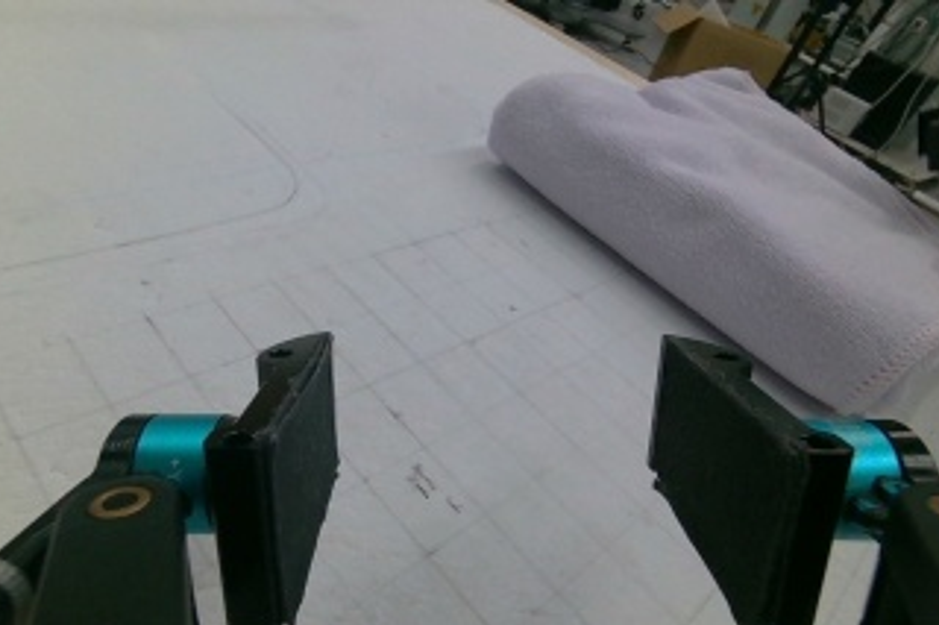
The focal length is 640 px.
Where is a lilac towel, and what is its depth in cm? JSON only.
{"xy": [699, 180], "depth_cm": 23.7}
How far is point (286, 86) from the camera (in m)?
0.299
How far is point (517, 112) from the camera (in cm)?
26.8
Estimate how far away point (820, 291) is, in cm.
21.1
